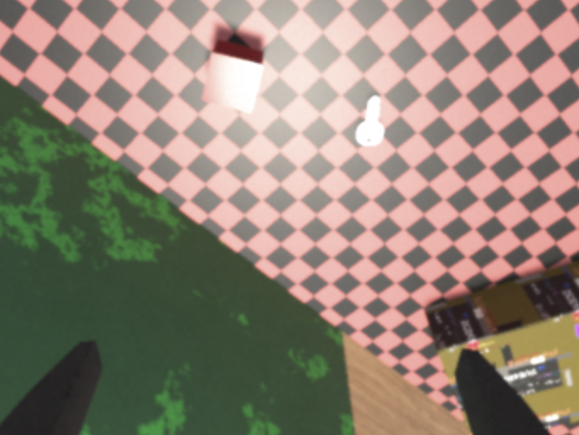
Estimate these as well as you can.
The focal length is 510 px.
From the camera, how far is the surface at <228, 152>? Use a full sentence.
As far as I can tell, the surface at <228, 152> is 15.0in from the camera.
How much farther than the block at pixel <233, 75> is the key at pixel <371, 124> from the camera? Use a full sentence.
Along the optical axis, the key at pixel <371, 124> lies beyond the block at pixel <233, 75> by 2.0in.
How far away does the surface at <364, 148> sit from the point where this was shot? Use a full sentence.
From where the picture was taken, the surface at <364, 148> is about 15.0in away.
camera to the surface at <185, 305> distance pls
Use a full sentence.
From where the picture was taken, the surface at <185, 305> is about 35.3in away.
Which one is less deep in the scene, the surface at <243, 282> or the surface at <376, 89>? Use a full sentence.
Looking at the surface at <243, 282> and the surface at <376, 89>, the camera sits closer to the surface at <376, 89>.
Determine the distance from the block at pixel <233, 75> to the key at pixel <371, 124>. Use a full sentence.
The Euclidean distance from the block at pixel <233, 75> to the key at pixel <371, 124> measures 4.3in.
